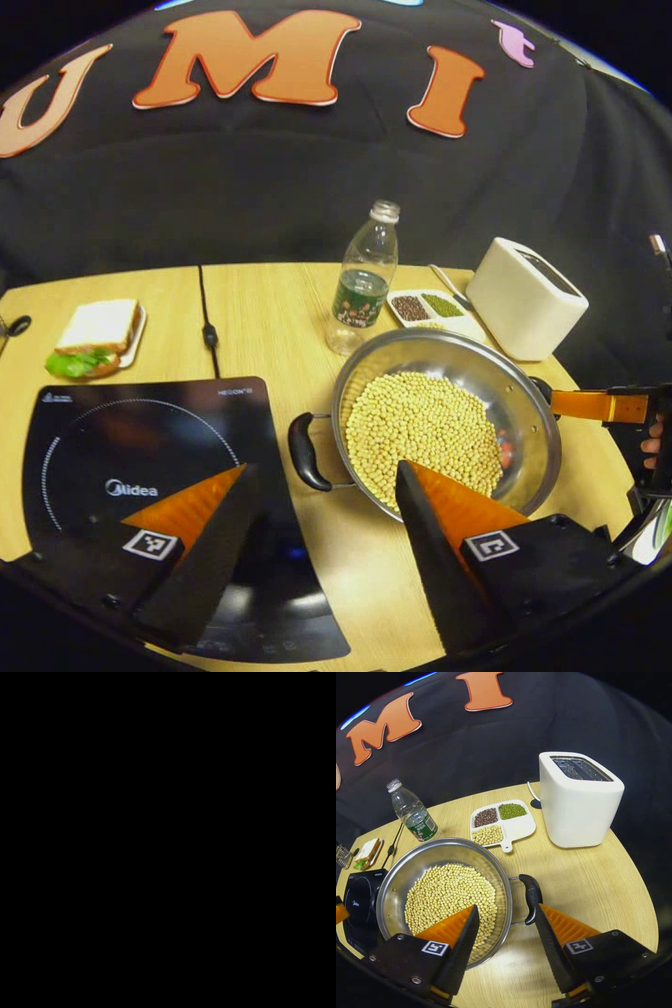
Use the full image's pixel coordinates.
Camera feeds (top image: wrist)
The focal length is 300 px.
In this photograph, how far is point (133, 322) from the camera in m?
0.340

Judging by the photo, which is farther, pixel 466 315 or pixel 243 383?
pixel 466 315

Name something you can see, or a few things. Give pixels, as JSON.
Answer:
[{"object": "water bottle", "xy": [363, 280]}, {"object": "induction cooktop", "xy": [138, 448]}]

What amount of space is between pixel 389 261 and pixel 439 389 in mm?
195

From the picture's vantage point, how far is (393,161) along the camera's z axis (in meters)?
0.461

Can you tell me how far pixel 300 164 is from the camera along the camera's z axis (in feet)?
1.445

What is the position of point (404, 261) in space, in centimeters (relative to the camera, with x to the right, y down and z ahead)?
(15.8, -19.2, 65.2)

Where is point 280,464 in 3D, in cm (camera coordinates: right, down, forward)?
(-4.8, 12.9, 23.6)

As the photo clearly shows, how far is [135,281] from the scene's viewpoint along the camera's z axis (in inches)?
18.02

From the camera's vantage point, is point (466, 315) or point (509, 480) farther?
point (466, 315)

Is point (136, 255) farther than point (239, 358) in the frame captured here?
Yes

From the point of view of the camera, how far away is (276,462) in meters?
0.237

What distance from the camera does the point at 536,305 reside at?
0.396m

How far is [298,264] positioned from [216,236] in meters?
0.175

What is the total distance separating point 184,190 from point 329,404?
47.3 centimetres

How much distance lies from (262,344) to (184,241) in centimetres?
31.7

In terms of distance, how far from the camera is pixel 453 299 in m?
0.565

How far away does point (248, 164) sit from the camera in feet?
1.377
